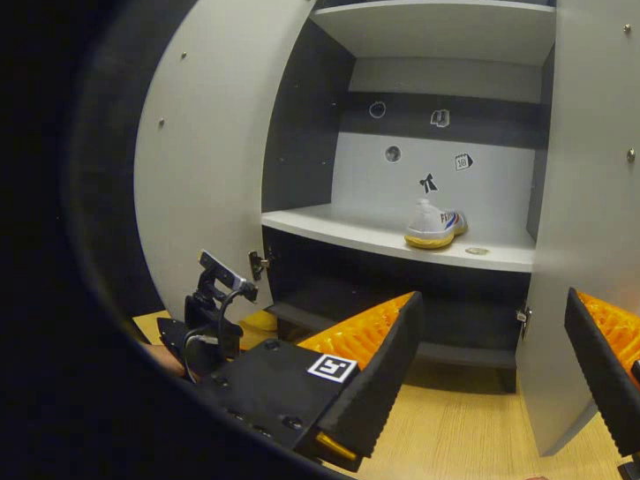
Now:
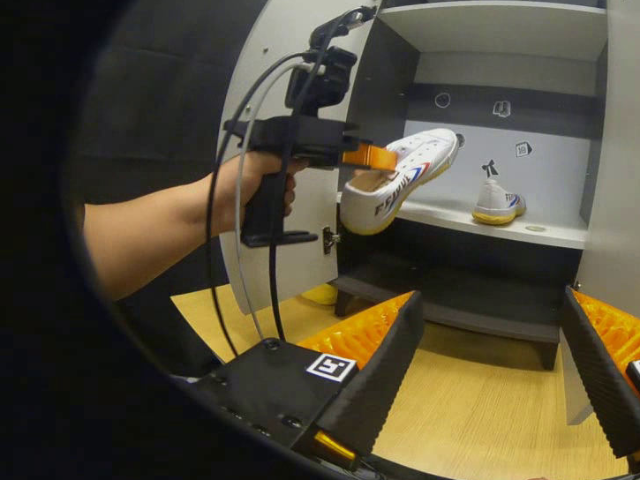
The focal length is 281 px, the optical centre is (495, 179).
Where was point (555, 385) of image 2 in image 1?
[519, 409]
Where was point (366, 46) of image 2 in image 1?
[295, 50]
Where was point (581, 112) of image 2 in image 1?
[524, 121]
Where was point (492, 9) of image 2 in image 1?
[431, 8]
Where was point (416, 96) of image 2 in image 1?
[349, 106]
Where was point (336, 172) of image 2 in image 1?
[260, 190]
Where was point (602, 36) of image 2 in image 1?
[550, 38]
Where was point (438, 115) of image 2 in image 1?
[372, 126]
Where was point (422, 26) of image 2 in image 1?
[358, 29]
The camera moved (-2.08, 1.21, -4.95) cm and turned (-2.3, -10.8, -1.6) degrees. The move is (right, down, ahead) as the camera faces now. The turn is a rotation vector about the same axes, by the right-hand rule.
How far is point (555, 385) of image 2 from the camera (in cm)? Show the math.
Same point in image 1: (519, 409)
Lens distortion: too large to triangulate
Depth ≈ 36.9 cm
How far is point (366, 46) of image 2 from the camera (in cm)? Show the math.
Same point in image 1: (295, 50)
Lens distortion: too large to triangulate
Depth ≈ 46.7 cm
